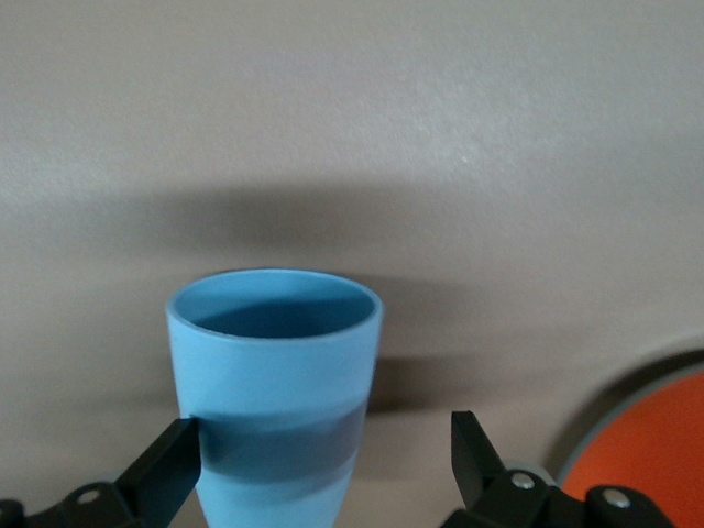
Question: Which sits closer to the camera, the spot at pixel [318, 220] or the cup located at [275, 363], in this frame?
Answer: The cup located at [275, 363]

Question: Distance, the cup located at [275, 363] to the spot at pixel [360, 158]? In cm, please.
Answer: 9.2 centimetres

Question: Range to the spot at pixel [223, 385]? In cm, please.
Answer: 14.1 centimetres

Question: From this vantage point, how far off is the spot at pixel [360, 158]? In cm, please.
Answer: 18.0 centimetres

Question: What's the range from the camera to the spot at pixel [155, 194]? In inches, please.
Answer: 7.3 inches

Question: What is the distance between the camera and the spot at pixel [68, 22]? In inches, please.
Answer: 6.7 inches

